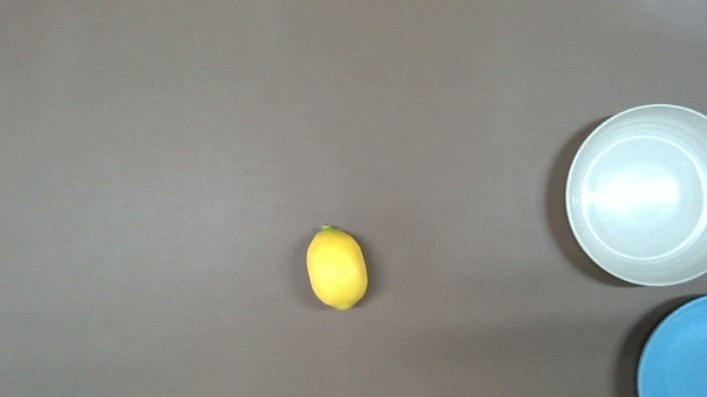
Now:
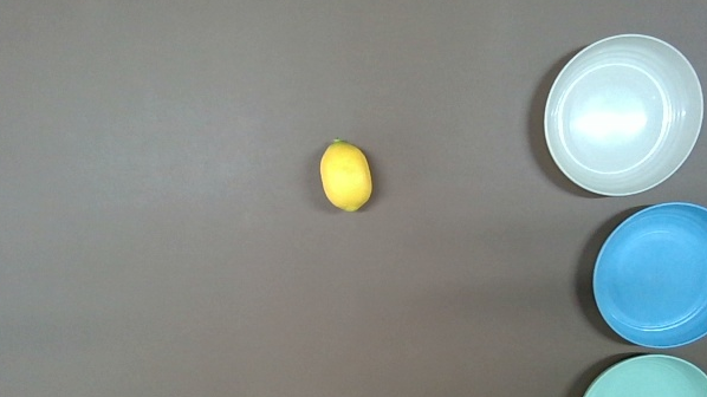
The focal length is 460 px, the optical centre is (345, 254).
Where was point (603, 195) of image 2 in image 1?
[640, 285]
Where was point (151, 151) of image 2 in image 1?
[114, 240]
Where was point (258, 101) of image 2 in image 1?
[236, 182]
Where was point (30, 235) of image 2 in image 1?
out of view
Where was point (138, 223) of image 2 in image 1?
[96, 323]
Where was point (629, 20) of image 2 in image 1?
[653, 89]
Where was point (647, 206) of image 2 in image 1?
[696, 296]
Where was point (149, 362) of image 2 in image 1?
out of view
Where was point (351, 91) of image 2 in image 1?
[342, 171]
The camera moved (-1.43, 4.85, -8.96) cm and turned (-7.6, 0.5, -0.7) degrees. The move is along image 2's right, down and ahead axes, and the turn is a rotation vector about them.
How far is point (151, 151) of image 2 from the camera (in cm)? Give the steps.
In image 1: (114, 240)
Lens distortion: small
Without the rotation = (114, 240) rotated by (7.6, -0.5, 0.7) degrees = (106, 175)
Shift in x = 106 - 151 = -45 px
Pixels from centre = 106 - 345 = -239 px
Depth = (focal length · move right - pixels from centre · move ahead) / shift = (460 · (-1.43) - (-239) · (-8.96)) / (-45) = (-657.8 - 2141.44) / (-45) = -2799.24 / (-45) = 62.2 cm
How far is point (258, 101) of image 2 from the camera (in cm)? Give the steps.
In image 1: (236, 182)
Lens distortion: small
Without the rotation = (236, 182) rotated by (7.6, -0.5, 0.7) degrees = (230, 116)
Shift in x = 230 - 258 = -28 px
Pixels from centre = 230 - 345 = -115 px
Depth = (focal length · move right - pixels from centre · move ahead) / shift = (460 · (-1.43) - (-115) · (-8.96)) / (-28) = (-657.8 - 1030.4) / (-28) = -1688.2 / (-28) = 60.3 cm
